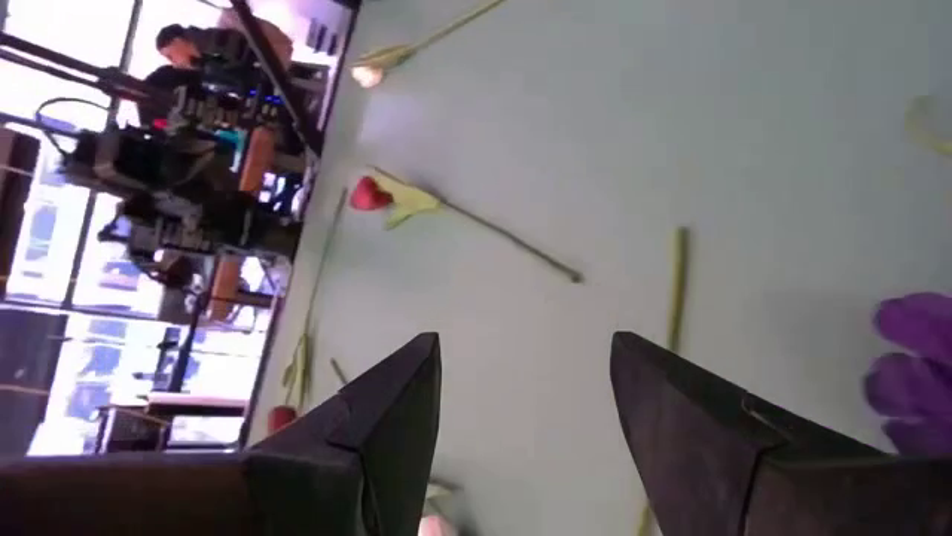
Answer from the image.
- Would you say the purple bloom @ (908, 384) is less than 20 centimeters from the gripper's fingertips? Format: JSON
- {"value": true}
